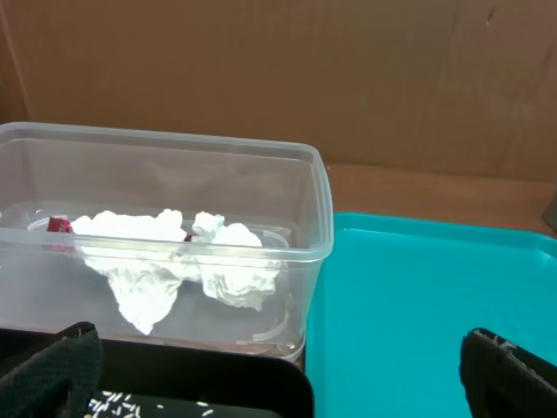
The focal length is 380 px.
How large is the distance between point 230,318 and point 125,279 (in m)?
0.089

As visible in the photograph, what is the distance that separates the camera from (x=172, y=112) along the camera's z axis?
0.610 metres

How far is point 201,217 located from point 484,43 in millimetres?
459

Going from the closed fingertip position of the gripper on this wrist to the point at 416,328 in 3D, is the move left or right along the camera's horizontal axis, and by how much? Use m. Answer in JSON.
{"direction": "right", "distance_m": 0.117}

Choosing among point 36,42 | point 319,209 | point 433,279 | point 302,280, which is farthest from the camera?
point 36,42

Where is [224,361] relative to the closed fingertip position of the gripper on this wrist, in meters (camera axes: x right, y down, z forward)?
(-0.034, 0.062, 0.141)

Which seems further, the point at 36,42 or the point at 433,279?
the point at 36,42

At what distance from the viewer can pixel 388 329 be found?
0.315m

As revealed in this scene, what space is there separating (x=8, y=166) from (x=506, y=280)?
51.5cm

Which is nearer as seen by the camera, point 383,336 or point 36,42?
point 383,336

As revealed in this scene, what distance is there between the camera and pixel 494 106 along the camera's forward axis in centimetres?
55.6

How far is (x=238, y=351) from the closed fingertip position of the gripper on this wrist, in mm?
203

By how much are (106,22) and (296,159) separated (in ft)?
1.283

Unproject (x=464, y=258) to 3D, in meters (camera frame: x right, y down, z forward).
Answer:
(0.204, 0.054, 0.410)

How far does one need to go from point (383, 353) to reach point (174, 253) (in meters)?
0.180

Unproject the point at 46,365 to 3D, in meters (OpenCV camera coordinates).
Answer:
(-0.046, 0.031, 0.075)

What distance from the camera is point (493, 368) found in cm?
8.1

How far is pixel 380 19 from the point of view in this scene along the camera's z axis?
1.661 feet

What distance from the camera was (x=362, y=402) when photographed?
0.255m

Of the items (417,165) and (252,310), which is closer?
(252,310)

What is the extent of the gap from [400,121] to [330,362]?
417 mm

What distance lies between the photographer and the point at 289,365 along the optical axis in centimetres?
23.0

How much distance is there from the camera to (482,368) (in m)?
0.086

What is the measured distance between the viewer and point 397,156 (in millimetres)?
609

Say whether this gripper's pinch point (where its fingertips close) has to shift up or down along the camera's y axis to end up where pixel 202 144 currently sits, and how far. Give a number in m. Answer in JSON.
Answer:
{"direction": "up", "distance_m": 0.098}

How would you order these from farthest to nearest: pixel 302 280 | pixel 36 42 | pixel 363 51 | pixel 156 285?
pixel 36 42 > pixel 363 51 > pixel 156 285 > pixel 302 280

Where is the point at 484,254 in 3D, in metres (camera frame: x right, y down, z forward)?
(0.231, 0.051, 0.418)
